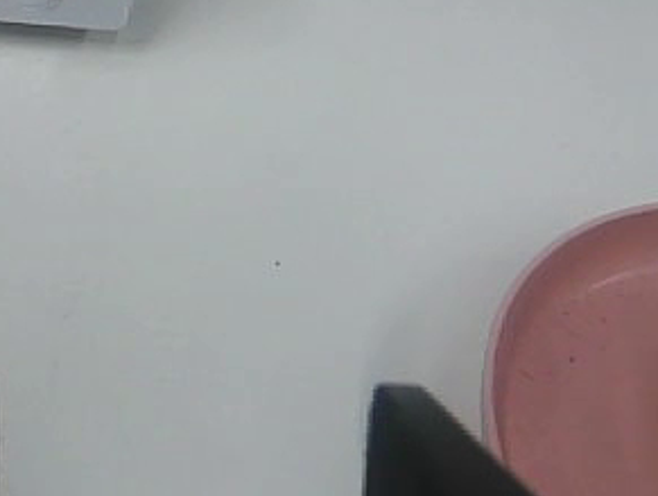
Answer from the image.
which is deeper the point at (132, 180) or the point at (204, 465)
the point at (132, 180)
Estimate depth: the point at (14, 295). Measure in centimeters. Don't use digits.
forty-three centimetres
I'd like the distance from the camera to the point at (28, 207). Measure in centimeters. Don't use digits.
forty-six centimetres
